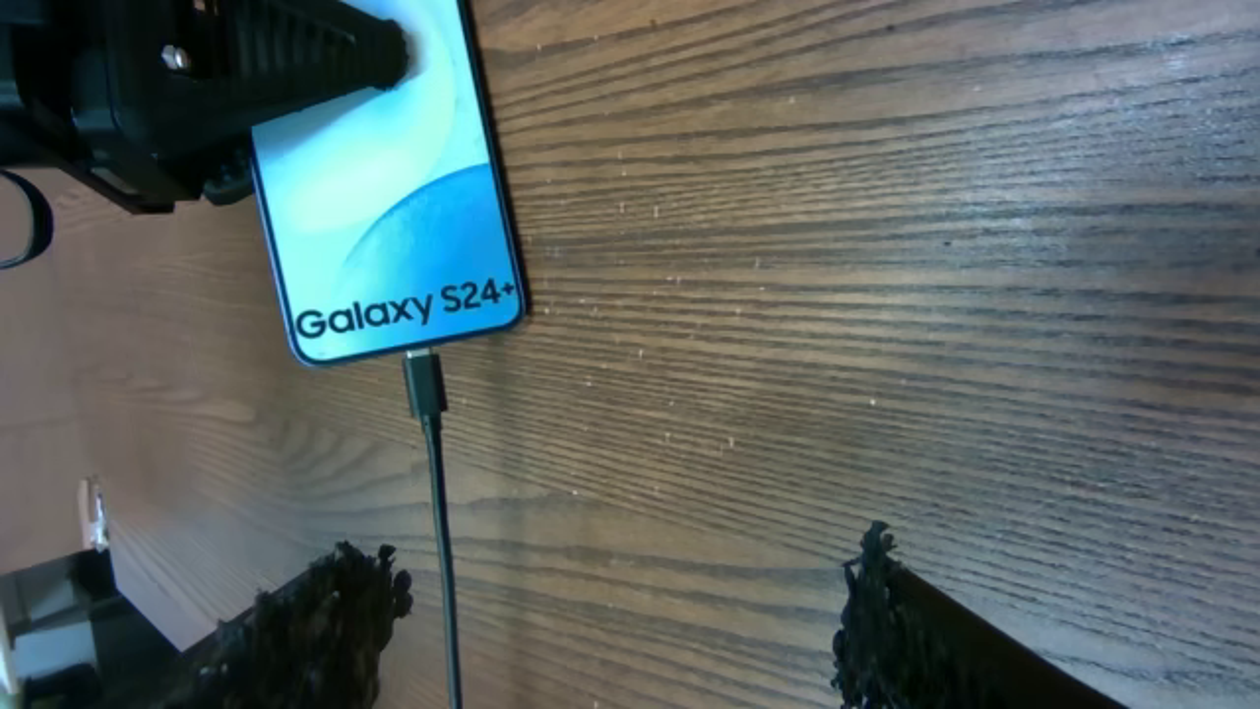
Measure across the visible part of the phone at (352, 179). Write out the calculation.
Physical size ~ 8.7 cm
Edge pixels: (258, 199), (497, 151)
Size in the image = sqrt((497 - 258)**2 + (199 - 151)**2) = 244 px
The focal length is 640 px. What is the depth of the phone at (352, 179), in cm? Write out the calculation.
Distance = focal length * physical size / size in the image = 640 * 8.7 / 244 = 22.8 cm
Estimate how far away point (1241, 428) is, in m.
0.12
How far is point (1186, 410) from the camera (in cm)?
12.1
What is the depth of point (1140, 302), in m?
0.12
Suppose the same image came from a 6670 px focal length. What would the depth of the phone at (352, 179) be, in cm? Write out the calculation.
Distance = focal length * physical size / size in the image = 6670 * 8.7 / 244 = 237.8 cm
